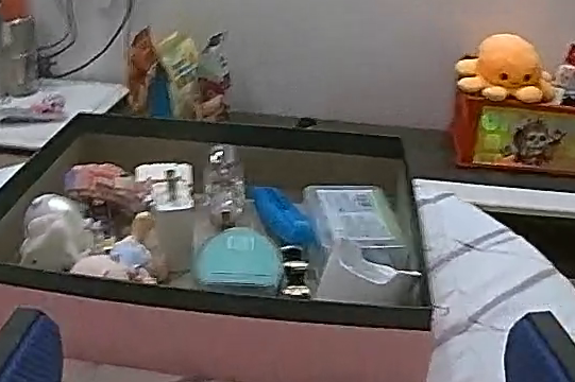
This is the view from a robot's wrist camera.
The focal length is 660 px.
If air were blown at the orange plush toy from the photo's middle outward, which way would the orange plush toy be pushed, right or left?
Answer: right
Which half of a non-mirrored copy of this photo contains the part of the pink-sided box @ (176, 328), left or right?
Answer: left
